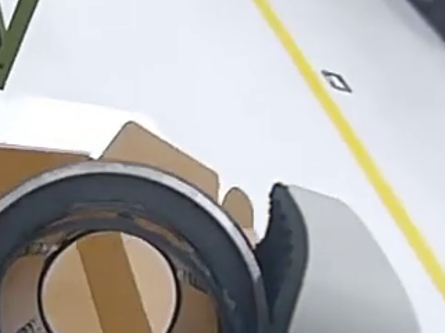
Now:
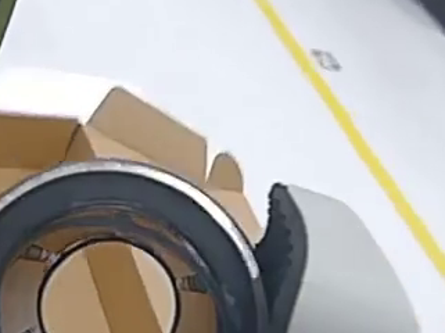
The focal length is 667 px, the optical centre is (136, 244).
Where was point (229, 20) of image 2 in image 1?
[240, 38]
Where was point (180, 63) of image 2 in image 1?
[191, 80]
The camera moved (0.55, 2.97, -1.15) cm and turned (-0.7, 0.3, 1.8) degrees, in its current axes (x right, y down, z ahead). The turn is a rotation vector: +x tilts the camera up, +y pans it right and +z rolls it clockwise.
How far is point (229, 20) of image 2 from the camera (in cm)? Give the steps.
In image 1: (240, 38)
Lens distortion: small
With the camera's turn undone = (240, 38) rotated by (0.7, -0.3, -1.8) degrees = (230, 26)
Parallax in y = 26 − 20 = 6 px, too small to triangulate
Estimated depth ≈ 251.9 cm
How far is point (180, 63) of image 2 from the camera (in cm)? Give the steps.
In image 1: (191, 80)
Lens distortion: small
With the camera's turn undone = (191, 80) rotated by (0.7, -0.3, -1.8) degrees = (182, 70)
Parallax in y = 70 − 63 = 7 px, too small to triangulate
Estimated depth ≈ 214.8 cm
